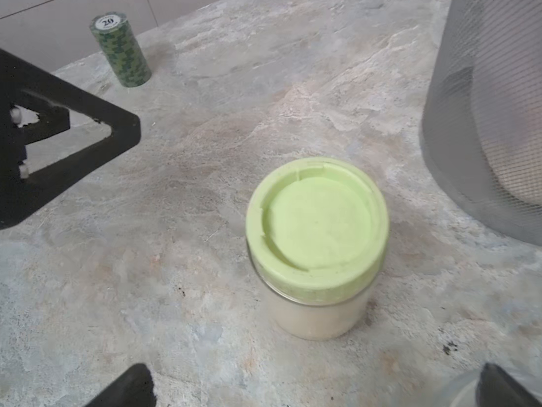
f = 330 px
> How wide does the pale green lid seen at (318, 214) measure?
3.0 in
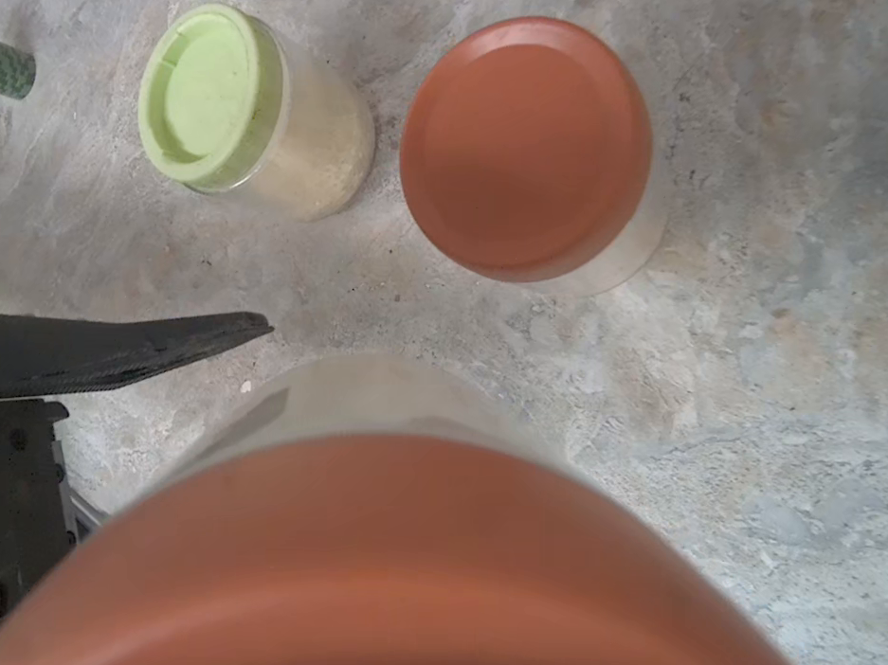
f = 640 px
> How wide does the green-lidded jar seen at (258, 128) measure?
3.0 in
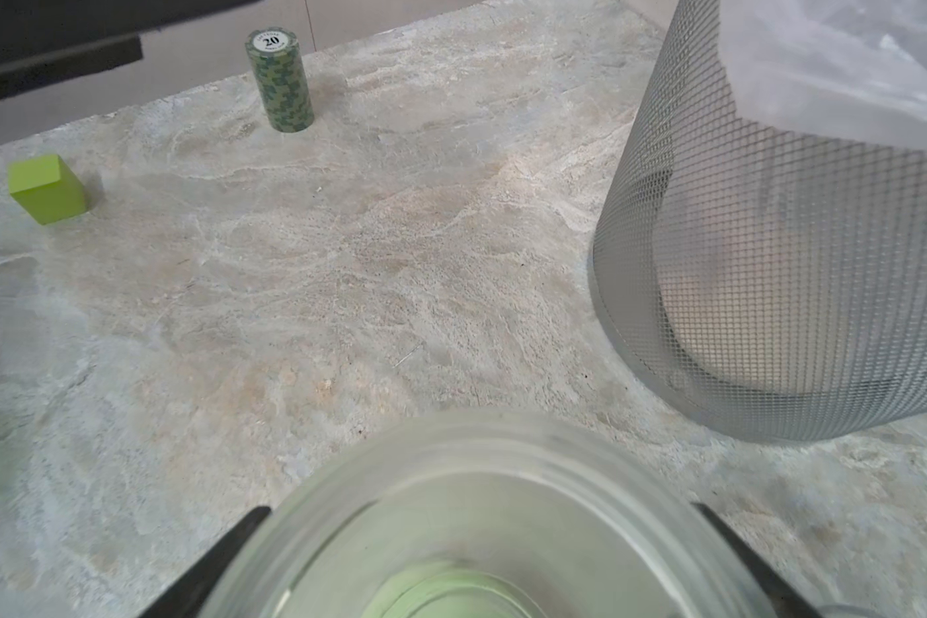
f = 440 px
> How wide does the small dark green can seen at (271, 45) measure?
1.5 in
